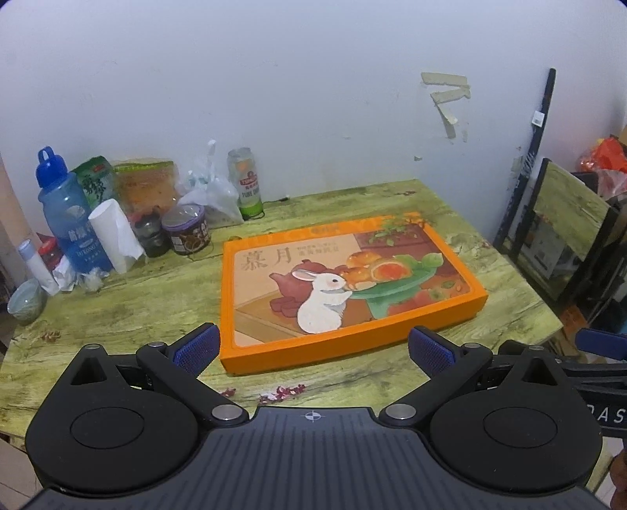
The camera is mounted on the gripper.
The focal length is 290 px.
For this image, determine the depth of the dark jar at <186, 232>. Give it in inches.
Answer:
22.5in.
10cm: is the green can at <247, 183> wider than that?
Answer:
no
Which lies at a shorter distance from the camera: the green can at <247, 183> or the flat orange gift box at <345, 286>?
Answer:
It looks like the flat orange gift box is nearer.
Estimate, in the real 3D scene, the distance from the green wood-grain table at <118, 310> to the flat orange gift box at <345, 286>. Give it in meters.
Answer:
Around 0.446m.
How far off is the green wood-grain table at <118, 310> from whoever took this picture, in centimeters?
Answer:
Its depth is about 48.6cm.
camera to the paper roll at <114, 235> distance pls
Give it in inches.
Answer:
Roughly 20.4in.
